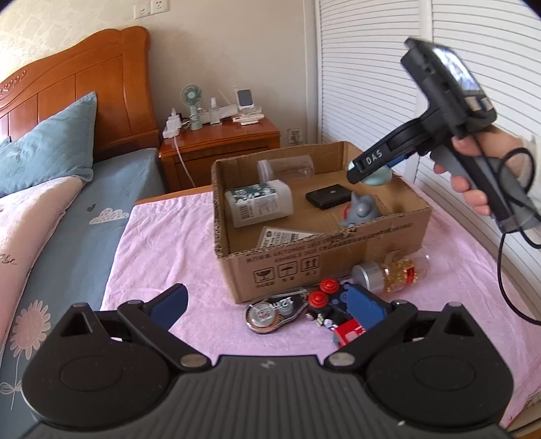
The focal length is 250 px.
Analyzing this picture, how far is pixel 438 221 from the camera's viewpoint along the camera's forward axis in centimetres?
34.8

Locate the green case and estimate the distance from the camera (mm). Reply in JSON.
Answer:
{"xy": [378, 177], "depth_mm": 219}

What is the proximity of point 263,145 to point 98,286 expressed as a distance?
77.0cm

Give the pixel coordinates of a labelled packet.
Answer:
(284, 236)

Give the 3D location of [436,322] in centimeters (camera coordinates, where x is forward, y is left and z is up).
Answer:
(7.0, -6.0, -3.4)

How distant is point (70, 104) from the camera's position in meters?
0.78

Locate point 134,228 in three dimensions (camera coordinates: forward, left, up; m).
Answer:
(0.398, 0.232, -0.002)

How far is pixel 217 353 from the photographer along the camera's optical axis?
0.743 feet

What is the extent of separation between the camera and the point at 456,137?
147 mm

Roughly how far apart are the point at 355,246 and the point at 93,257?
52.8cm

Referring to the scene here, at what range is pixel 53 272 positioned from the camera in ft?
1.39

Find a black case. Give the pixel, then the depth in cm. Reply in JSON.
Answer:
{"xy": [328, 197], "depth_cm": 37.7}

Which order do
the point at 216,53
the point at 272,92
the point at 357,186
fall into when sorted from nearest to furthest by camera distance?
the point at 357,186
the point at 216,53
the point at 272,92

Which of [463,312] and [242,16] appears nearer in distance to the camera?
[463,312]

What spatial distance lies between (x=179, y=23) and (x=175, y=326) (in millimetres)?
1272

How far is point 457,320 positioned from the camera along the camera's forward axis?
7.1 centimetres

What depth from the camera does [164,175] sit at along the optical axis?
36.99 inches

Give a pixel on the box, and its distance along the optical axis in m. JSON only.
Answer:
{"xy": [321, 263], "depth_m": 0.257}

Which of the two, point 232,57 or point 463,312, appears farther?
point 232,57

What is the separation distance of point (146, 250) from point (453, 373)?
385mm

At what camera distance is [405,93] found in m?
0.61

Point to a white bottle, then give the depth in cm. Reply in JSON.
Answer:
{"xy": [258, 206], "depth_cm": 32.5}

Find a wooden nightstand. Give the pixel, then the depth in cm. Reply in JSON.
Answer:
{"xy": [220, 145], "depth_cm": 90.1}
